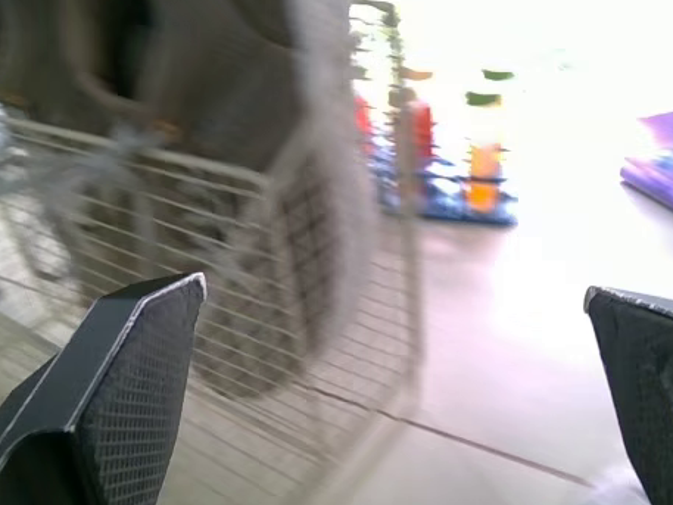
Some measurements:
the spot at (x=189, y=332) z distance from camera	98 millimeters
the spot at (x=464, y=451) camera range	325 millimeters
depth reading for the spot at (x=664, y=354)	75 millimeters
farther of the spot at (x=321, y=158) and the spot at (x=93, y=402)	The spot at (x=321, y=158)
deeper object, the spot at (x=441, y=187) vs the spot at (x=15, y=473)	The spot at (x=441, y=187)
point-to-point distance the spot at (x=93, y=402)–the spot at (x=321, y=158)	170 millimeters
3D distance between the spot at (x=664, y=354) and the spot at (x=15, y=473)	79 millimeters
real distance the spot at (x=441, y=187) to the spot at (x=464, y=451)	266 millimeters
